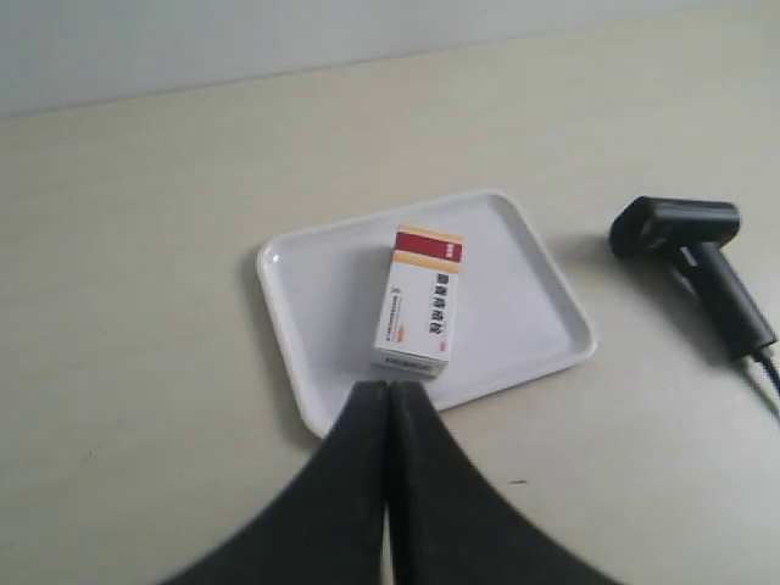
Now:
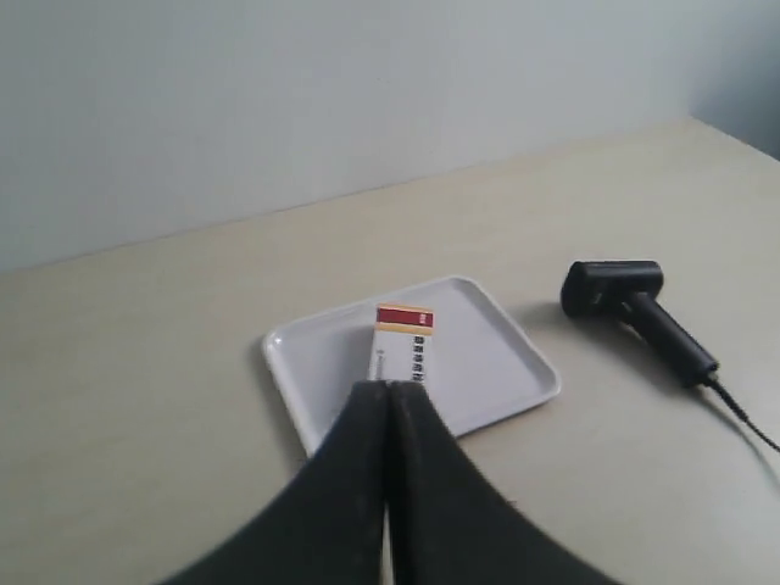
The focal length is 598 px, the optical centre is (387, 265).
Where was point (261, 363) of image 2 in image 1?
[254, 285]
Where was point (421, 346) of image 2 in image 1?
[444, 287]
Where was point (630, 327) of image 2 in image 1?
[685, 279]
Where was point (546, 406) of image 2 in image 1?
[578, 369]
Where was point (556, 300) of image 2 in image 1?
[604, 233]
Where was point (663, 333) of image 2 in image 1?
[725, 296]
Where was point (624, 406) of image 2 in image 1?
[665, 377]
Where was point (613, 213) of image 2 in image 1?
[681, 121]
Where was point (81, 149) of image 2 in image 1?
out of view
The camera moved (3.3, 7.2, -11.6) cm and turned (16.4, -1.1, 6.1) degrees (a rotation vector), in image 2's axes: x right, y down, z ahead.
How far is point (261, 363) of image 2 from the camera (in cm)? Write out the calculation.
In image 1: (254, 285)
Lens distortion: small
Without the rotation = (254, 285) rotated by (-16.4, 1.1, -6.1) degrees = (271, 477)
Disparity in y = 477 - 363 = 114 px
Pixels from centre = 477 - 265 = 212 px
Depth = (focal length × move down - pixels from centre × move ahead) / disparity = (598 × 7.2 - 212 × (-11.6)) / 114 = (4305.6 - (-2459.2)) / 114 = 6764.8 / 114 = 59.3 cm
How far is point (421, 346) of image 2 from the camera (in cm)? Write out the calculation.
In image 1: (444, 287)
Lens distortion: small
Without the rotation = (444, 287) rotated by (-16.4, 1.1, -6.1) degrees = (471, 458)
Disparity in y = 458 - 346 = 112 px
Pixels from centre = 458 - 265 = 193 px
Depth = (focal length × move down - pixels from centre × move ahead) / disparity = (598 × 7.2 - 193 × (-11.6)) / 112 = (4305.6 - (-2238.8)) / 112 = 6544.4 / 112 = 58.4 cm
